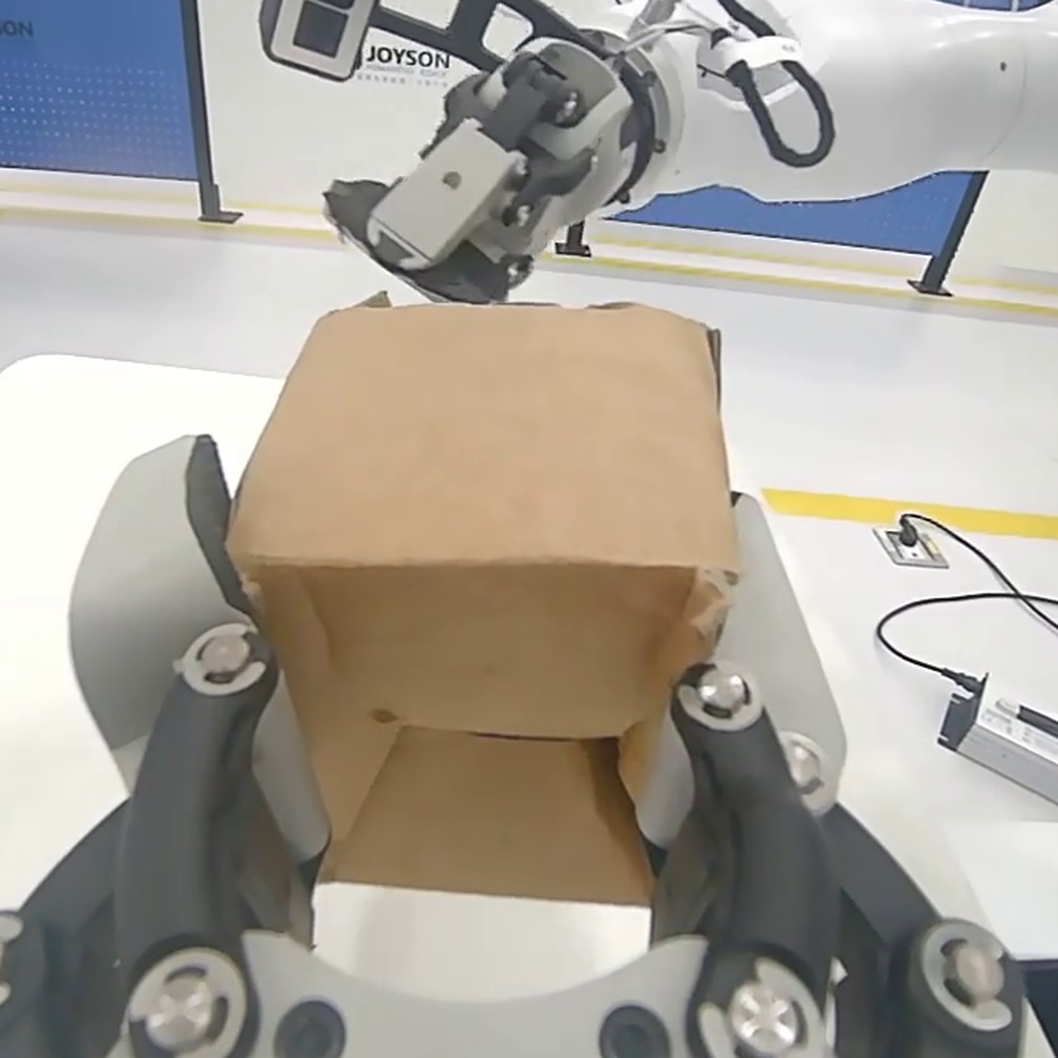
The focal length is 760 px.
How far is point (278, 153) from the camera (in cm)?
282.8
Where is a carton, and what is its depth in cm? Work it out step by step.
Location: (483, 536)
Endpoints: (254, 602), (725, 605)
Apparent size = sqrt((725 - 254)**2 + (605 - 602)**2) = 471 px
Actual size ~ 6.0 cm
Distance = focal length * actual size / apparent size = 760 * 6.0 / 471 = 9.7 cm
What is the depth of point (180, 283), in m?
2.398
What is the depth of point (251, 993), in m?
0.061
